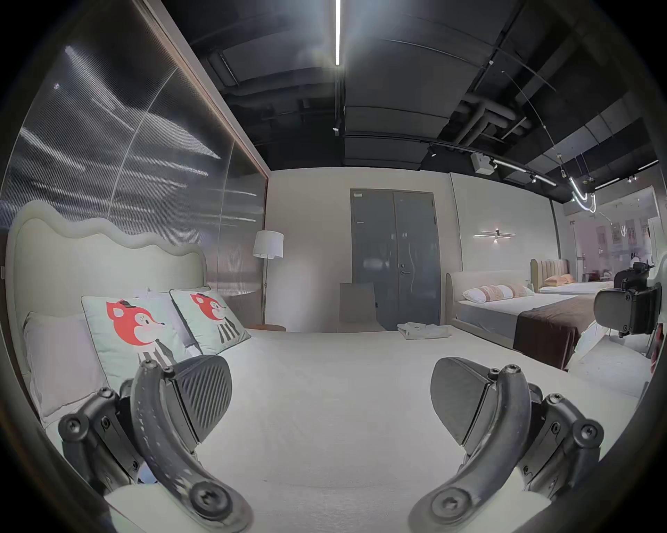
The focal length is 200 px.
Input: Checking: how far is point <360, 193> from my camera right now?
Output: 3.02 m
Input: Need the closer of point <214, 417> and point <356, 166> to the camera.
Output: point <214, 417>
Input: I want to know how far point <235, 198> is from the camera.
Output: 2.08 m
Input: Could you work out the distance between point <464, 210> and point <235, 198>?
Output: 3.60 m
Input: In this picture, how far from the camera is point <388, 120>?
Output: 1.94 m
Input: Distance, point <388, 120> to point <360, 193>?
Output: 1.28 m
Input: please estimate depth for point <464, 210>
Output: 2.94 m
